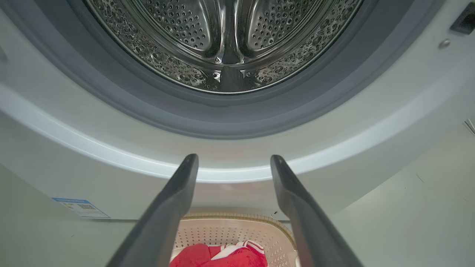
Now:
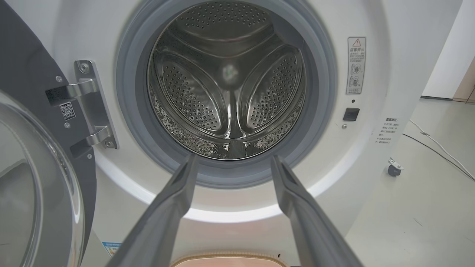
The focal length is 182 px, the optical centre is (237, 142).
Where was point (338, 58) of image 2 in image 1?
out of view
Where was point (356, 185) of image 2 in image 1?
[415, 143]
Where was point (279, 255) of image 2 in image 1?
[275, 213]
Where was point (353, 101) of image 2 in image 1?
out of view
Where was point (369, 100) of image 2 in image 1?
out of view
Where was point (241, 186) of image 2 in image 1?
[240, 135]
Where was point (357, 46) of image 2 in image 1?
out of view
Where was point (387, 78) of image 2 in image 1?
out of view
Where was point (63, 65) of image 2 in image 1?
out of view
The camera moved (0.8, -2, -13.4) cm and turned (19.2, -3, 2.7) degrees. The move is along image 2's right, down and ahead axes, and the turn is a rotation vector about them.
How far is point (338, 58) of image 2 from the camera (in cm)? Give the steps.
Match in image 1: out of view, so can't triangulate
Estimated depth ~ 22.6 cm
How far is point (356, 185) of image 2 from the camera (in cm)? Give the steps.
Match in image 1: (415, 143)
Lens distortion: too large to triangulate
Estimated depth ~ 31.6 cm
